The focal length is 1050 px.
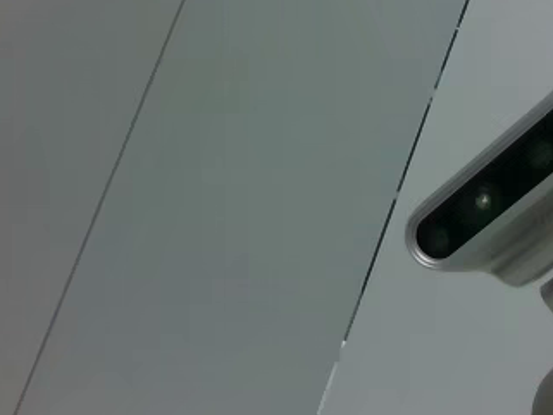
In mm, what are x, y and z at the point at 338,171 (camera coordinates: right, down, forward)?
(50, -29, 850)

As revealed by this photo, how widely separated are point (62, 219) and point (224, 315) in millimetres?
207

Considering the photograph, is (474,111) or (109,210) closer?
(109,210)

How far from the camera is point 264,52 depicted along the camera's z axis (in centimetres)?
71.4

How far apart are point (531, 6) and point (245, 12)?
0.367 metres

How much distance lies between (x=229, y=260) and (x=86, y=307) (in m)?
0.149

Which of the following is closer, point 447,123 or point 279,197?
point 279,197

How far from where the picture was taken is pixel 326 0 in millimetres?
765

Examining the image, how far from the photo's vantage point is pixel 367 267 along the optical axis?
946 mm

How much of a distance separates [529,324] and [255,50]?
354mm

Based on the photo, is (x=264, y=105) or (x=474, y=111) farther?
(x=474, y=111)

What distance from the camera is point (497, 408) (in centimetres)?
88.9

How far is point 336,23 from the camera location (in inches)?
30.95

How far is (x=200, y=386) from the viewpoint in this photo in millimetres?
757

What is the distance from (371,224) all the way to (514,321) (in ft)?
0.464

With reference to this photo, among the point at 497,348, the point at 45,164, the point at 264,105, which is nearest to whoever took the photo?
the point at 45,164

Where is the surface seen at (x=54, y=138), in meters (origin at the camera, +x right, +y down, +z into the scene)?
(-0.120, -0.037, 0.561)

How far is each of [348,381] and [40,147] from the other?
465 millimetres

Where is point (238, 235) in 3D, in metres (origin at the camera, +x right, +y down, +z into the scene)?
(-0.027, 0.020, 0.747)

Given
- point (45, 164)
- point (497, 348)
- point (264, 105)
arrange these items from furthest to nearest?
point (497, 348), point (264, 105), point (45, 164)

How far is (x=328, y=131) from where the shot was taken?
81.9cm

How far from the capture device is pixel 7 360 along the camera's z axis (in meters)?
0.576

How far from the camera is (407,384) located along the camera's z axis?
91.8 cm
